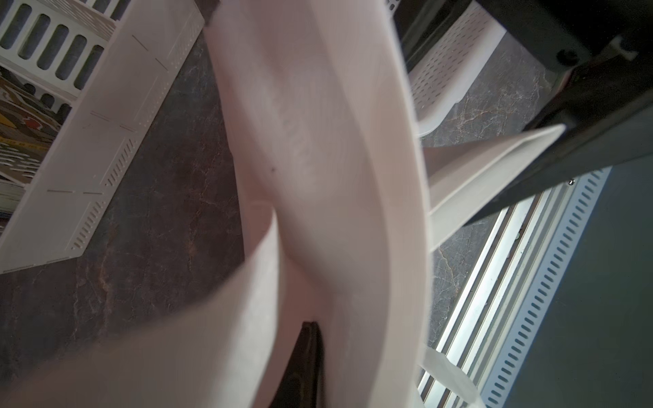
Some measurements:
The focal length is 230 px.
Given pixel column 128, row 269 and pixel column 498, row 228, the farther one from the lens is pixel column 498, row 228.
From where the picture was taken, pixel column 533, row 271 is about 34 cm away.
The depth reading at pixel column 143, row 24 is 23 cm.
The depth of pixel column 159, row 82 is 28 cm.
